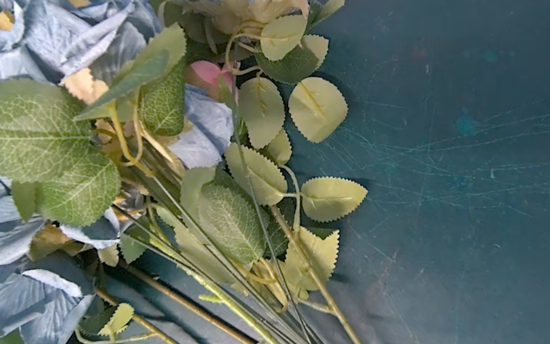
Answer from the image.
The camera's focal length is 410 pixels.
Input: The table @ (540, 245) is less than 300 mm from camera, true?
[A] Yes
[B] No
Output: A
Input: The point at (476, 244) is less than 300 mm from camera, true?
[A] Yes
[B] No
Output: A
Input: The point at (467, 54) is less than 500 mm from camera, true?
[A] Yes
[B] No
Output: A
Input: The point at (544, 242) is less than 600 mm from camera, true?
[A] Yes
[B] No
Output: A
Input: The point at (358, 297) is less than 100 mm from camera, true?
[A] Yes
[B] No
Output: B
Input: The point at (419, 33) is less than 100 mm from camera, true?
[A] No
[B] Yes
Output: A
